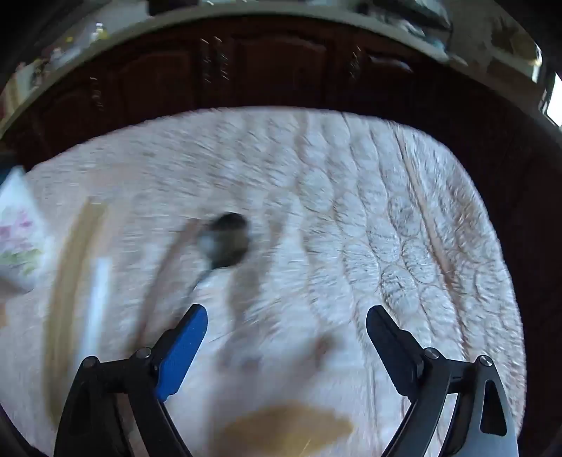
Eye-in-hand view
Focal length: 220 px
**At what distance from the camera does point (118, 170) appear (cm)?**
It's 18 cm away.

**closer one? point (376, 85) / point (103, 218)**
Point (103, 218).

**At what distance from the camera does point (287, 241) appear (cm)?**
I'd say 16 cm.

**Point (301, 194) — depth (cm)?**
Looks like 18 cm.

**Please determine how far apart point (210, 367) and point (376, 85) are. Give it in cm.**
Best guess: 81 cm.

